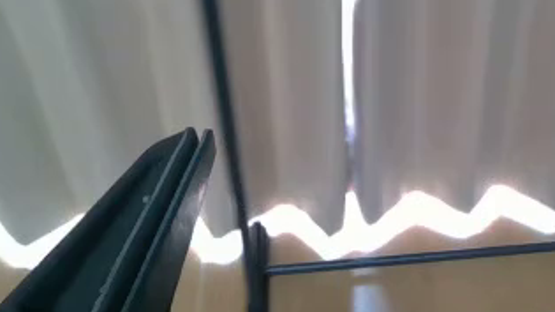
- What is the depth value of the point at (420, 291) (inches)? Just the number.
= 38.8
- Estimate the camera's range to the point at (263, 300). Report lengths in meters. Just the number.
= 0.996
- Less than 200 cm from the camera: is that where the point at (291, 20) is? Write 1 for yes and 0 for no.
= 1
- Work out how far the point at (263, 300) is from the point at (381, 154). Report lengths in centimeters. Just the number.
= 31.9
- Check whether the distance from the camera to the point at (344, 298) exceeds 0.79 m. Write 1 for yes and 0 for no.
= 1
